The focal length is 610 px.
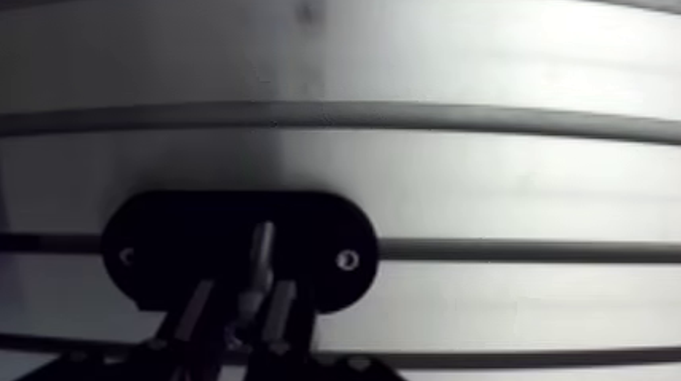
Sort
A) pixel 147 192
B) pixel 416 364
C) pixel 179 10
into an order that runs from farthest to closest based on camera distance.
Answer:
pixel 416 364 > pixel 147 192 > pixel 179 10

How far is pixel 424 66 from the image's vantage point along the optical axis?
0.203 m

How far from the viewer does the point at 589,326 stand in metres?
0.233

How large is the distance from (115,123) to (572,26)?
0.168m

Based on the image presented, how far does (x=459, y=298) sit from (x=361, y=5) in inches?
4.55

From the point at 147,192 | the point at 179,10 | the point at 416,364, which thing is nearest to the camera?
the point at 179,10

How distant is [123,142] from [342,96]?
82 mm

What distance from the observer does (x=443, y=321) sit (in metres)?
0.235

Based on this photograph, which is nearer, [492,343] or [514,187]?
[514,187]

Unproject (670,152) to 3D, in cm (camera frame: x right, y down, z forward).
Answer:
(12.6, -1.7, 20.9)

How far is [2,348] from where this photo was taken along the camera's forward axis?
24.9 cm

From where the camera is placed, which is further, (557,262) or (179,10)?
(557,262)

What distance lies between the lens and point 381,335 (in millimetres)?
237

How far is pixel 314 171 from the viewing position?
217 mm

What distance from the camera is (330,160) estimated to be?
21.5 centimetres

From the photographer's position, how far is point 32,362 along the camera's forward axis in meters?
0.249

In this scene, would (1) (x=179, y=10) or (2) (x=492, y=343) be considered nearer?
(1) (x=179, y=10)

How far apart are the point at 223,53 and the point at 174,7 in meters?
0.024

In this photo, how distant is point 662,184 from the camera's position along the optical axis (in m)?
0.213

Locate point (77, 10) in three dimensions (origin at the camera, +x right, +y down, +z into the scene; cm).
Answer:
(-9.5, -6.7, 20.0)

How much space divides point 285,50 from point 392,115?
0.044 metres

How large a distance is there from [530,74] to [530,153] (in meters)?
0.029

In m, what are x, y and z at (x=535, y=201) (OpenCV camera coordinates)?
(0.072, 0.003, 0.217)
